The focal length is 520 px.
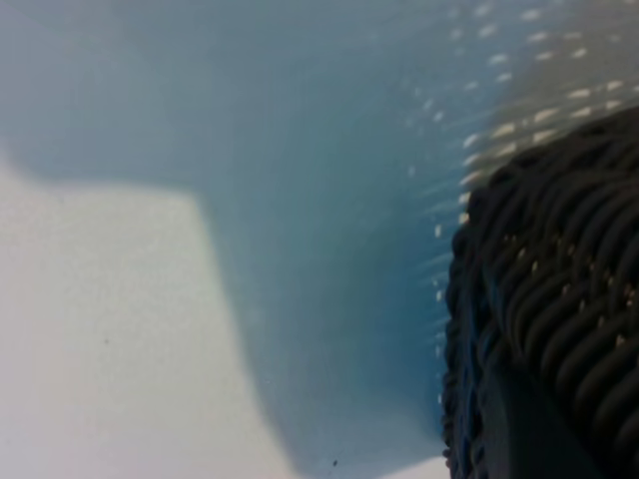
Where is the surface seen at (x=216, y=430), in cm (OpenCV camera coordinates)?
(-4.0, 7.5, 19.1)

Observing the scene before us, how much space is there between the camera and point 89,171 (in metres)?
0.123

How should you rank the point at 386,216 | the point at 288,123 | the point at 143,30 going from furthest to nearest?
1. the point at 386,216
2. the point at 288,123
3. the point at 143,30

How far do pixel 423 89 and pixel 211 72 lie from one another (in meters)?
0.058

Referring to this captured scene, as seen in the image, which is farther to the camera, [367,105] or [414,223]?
[414,223]

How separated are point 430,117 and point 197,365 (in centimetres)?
10.8

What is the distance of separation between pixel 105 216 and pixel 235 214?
0.033 m

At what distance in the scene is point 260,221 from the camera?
0.148 metres

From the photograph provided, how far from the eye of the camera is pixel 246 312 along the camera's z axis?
165 mm

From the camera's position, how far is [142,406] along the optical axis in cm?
17.0

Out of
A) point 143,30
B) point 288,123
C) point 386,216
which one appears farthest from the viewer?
point 386,216

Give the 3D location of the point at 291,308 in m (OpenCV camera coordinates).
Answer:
(-0.011, 0.027, 0.170)

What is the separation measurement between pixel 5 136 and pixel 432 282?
0.130m

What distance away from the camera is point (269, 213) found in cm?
14.8

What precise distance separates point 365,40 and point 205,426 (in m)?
0.142

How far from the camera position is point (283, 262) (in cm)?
15.9

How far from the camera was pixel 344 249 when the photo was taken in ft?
0.536

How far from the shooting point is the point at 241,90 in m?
0.126

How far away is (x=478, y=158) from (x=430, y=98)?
26mm

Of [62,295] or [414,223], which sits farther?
[414,223]

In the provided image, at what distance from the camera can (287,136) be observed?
13.7 centimetres

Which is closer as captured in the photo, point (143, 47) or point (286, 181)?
point (143, 47)

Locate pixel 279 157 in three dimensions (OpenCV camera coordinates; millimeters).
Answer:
(-13, -19, 139)
